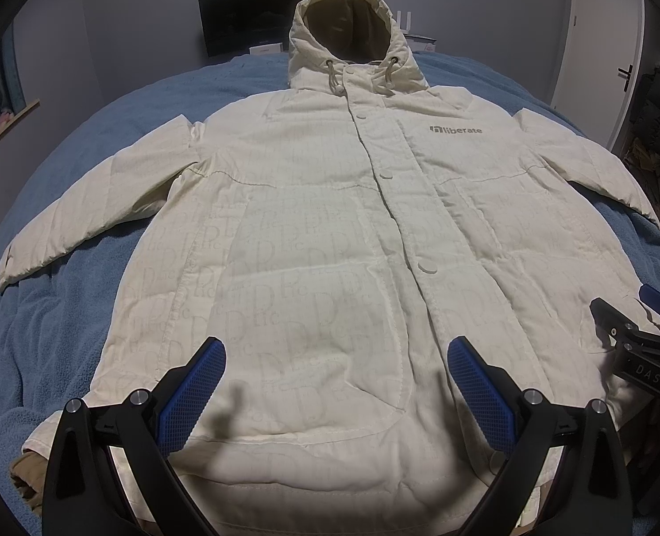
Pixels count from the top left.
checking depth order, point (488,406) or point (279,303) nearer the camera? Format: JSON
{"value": "point (488,406)"}
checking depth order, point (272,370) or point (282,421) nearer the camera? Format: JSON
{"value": "point (282,421)"}
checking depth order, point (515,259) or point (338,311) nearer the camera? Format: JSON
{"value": "point (338,311)"}
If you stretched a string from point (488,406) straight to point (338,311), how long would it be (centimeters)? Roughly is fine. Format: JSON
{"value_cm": 11}
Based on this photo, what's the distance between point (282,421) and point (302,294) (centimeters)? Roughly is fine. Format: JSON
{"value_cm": 8}
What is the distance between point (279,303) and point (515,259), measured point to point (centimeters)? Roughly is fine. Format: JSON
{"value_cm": 19}
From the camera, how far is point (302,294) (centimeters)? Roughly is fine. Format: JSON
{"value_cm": 17}
